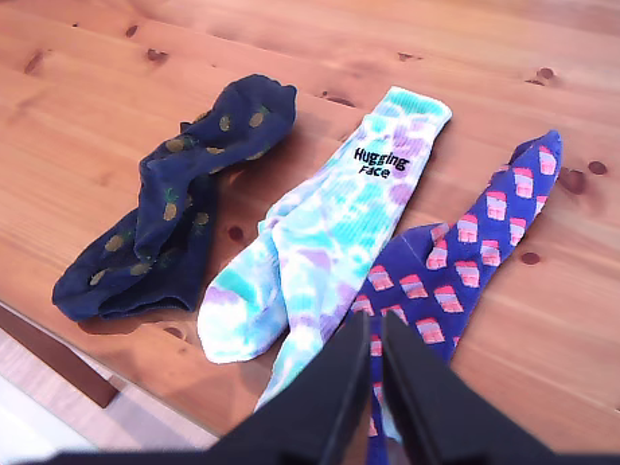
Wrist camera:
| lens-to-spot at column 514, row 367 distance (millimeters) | 409 |
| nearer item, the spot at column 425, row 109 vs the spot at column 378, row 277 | spot at column 378, row 277 |
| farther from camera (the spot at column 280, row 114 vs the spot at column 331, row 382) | spot at column 280, row 114 |
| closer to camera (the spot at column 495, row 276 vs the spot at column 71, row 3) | spot at column 495, row 276 |
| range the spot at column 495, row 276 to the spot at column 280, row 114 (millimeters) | 245 |
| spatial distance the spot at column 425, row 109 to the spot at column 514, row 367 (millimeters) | 255 |
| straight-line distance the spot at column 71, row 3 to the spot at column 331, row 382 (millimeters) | 869 |
